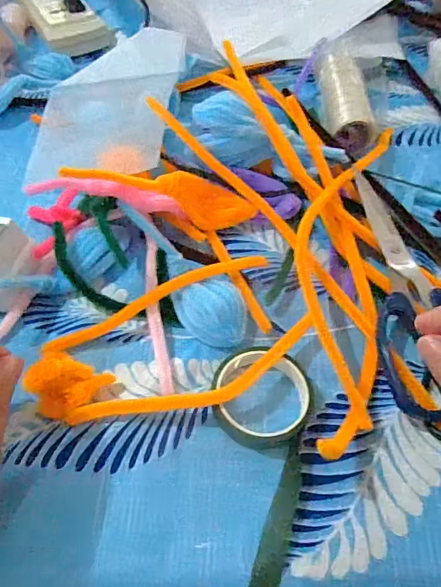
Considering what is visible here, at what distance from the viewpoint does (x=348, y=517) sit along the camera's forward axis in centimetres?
21.7

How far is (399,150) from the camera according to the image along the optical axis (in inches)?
15.16

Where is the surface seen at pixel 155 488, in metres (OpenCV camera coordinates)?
(-0.032, 0.095, 0.223)

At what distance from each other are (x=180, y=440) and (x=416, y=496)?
0.117m

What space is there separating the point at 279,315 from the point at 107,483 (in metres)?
0.135

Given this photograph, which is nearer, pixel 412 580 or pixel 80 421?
pixel 412 580

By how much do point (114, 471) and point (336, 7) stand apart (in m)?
0.492

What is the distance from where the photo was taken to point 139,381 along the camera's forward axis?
25.4 cm

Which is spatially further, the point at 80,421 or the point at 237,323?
the point at 237,323

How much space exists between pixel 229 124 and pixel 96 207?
11.4 cm

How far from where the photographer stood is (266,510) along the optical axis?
218 millimetres

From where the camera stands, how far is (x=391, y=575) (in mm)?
205

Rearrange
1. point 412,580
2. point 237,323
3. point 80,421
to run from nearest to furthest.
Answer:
1. point 412,580
2. point 80,421
3. point 237,323

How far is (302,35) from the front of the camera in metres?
0.465

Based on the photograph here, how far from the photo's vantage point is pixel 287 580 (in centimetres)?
20.4

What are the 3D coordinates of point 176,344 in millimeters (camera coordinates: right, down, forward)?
(-26, 30, 269)

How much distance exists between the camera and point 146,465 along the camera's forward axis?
8.99 inches

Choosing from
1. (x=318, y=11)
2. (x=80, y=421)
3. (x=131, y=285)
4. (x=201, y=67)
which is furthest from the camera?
(x=318, y=11)

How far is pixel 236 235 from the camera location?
32.3cm

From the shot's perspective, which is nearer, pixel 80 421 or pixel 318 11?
pixel 80 421

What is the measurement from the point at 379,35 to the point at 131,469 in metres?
0.489

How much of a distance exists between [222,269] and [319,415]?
0.355 ft

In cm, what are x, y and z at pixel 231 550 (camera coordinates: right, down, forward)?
(0.5, 11.6, 20.9)
